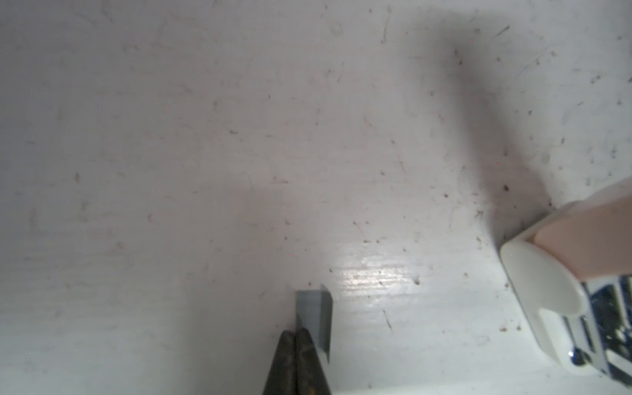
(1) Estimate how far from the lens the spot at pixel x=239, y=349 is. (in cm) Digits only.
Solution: 9.4
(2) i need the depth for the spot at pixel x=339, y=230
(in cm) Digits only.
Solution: 9.4
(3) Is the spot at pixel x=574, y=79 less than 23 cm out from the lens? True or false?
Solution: True
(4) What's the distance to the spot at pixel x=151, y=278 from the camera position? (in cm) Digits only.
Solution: 8.5
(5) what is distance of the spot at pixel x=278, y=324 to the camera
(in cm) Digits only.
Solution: 9.6
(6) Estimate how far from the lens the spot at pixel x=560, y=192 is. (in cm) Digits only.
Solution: 10.6
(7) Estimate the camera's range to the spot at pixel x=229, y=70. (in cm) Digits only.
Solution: 8.0
